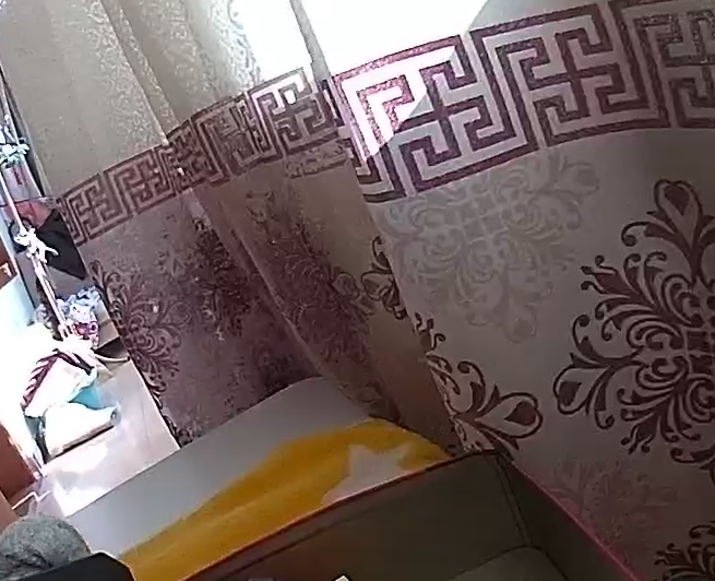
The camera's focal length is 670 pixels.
Depth-wise, which is further back, the spot at (633, 413) or the spot at (651, 127)? Tell me briefly.
Answer:
the spot at (633, 413)
Length of the straight line joining the point at (380, 522) and the spot at (202, 328), in mm? A rough figure will do. Answer in a sentence.
Answer:
They're about 369mm apart.
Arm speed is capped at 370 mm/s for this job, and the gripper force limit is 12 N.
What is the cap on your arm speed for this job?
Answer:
My arm speed is capped at 370 mm/s.
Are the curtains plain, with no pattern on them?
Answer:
No, they have a geometric band and ornate floral motifs.
Who is nearer to the camera, the spot at (143, 76) or the point at (380, 522)? Answer in a sentence.
Answer:
Pretty sure it's the point at (380, 522).
Compute the depth of the spot at (588, 365) in camera coordinates. Report lengths in mm. A rough figure will do. Tell me briefly.
Answer:
Estimated at 259mm.
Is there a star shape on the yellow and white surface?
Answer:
Yes, a white one.
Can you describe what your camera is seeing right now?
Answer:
Long patterned curtains fill much of the view, with bright light coming in at the top. Below them is a yellow and white surface with a star shape on it, next to what looks like an open dark box or case. On the left, a cluttered strip of floor is lit brightly, with bags or bundles lying on it.
